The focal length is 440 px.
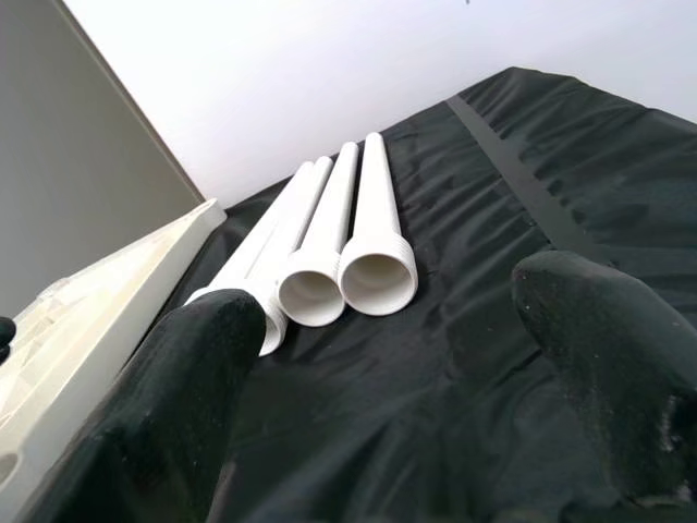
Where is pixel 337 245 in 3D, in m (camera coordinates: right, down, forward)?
(-0.007, -0.006, 0.294)

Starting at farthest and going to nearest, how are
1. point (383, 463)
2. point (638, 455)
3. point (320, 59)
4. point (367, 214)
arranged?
point (320, 59)
point (367, 214)
point (383, 463)
point (638, 455)

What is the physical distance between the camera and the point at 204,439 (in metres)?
0.071

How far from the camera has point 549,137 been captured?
37.1 centimetres

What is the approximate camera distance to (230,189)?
0.735m

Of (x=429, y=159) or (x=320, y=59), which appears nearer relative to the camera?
(x=429, y=159)

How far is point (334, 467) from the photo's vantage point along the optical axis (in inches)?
6.92

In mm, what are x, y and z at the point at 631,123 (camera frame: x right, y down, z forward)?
(204, -95, 330)

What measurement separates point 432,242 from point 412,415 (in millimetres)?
138

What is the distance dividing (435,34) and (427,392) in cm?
55.2

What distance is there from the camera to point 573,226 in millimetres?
257

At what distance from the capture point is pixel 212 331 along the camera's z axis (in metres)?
0.080

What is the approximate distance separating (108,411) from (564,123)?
1.331ft

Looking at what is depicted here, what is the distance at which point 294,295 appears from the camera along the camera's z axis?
273 millimetres

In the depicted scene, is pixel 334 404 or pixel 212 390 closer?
pixel 212 390

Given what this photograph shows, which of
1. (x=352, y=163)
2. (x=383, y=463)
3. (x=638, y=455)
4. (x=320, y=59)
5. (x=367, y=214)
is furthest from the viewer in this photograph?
(x=320, y=59)

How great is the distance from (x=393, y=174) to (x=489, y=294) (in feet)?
0.811

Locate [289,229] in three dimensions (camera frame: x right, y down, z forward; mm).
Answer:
(-48, -21, 374)

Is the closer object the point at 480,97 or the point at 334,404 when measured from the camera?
the point at 334,404

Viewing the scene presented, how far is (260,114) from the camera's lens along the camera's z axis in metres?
0.675

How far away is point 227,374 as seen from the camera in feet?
0.265

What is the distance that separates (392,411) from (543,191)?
0.622ft

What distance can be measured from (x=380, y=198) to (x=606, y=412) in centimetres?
27.7
